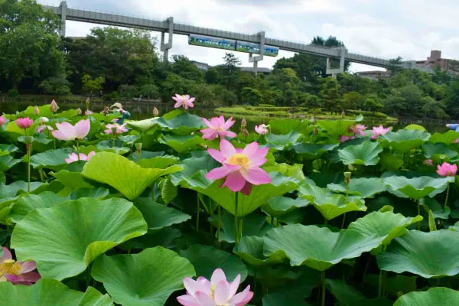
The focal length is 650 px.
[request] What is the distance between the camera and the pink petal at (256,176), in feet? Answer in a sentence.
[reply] The image puts the pink petal at (256,176) at a depth of 6.7 ft.
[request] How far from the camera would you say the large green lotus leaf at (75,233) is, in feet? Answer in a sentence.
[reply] The large green lotus leaf at (75,233) sits 6.7 ft from the camera.
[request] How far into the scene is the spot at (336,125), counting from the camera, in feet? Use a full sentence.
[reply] The distance between the camera and the spot at (336,125) comes out to 7.8 ft.
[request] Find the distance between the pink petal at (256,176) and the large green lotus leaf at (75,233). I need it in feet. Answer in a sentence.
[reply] The real-world distance between the pink petal at (256,176) and the large green lotus leaf at (75,233) is approximately 2.0 ft.
